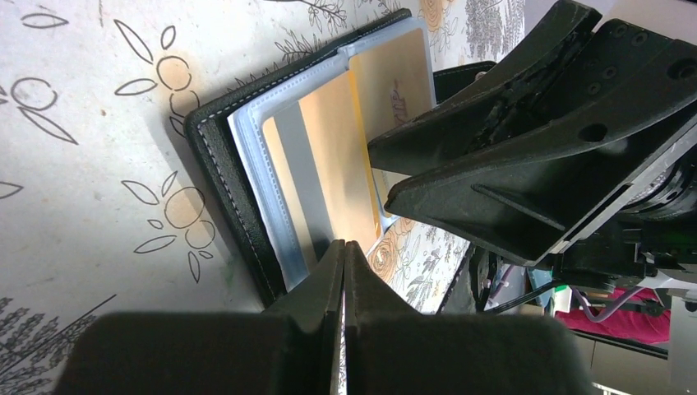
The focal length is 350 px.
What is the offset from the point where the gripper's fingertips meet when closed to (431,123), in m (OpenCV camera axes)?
(0.040, -0.055, 0.015)

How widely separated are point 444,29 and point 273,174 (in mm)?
202

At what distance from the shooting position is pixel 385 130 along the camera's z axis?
17.4 centimetres

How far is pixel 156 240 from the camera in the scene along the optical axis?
94 millimetres

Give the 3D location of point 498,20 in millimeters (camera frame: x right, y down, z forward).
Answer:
(163, -199, 385)

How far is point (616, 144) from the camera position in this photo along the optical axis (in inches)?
5.34

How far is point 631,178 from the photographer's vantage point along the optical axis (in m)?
0.14

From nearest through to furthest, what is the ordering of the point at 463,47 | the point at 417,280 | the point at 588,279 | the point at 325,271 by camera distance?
the point at 325,271
the point at 417,280
the point at 463,47
the point at 588,279

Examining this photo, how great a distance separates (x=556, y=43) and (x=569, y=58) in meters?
0.01

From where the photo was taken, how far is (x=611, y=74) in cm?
15.1

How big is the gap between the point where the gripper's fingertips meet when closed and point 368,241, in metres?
0.03

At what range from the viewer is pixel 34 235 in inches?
2.87

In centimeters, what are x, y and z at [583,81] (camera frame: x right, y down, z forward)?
(10.7, -5.4, 15.9)

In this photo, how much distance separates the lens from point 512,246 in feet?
0.54

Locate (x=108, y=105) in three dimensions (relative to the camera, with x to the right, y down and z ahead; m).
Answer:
(-0.057, -0.022, 0.082)

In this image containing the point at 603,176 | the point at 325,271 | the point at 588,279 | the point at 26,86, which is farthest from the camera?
the point at 588,279

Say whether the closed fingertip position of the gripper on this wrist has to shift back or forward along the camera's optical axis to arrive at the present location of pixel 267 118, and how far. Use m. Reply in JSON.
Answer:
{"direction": "back", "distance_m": 0.038}

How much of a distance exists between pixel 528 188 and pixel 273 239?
10.9cm

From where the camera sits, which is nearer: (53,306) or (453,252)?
(53,306)

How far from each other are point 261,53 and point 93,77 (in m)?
0.05

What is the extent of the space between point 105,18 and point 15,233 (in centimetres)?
5.0

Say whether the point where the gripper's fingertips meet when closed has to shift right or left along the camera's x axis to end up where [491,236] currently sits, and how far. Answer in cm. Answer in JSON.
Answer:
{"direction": "right", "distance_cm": 6.7}

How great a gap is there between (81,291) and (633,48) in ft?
0.69

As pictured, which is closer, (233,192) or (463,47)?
(233,192)

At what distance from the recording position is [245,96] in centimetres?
10.8

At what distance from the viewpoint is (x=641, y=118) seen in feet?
0.40

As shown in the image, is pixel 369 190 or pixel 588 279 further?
pixel 588 279
